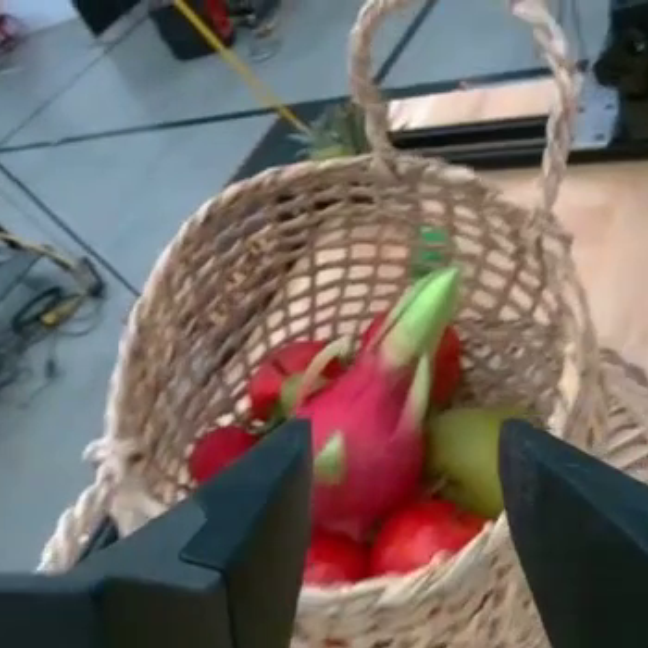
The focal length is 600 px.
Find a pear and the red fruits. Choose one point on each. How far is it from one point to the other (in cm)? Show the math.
Pear: at (476, 454), depth ≈ 37.3 cm
Red fruits: at (423, 534), depth ≈ 34.5 cm
Gap across the image ≈ 5.4 cm
Depth gap = 37.3 - 34.5 = 2.8 cm
Total distance = √(gap across the image² + depth gap²) = √(5.4² + 2.8²) = 6.1 cm
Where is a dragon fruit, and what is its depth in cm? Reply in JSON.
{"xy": [365, 417], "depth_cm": 33.9}
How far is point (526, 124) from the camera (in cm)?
67.8
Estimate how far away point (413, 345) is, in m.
0.336
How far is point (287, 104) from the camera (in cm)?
311.8
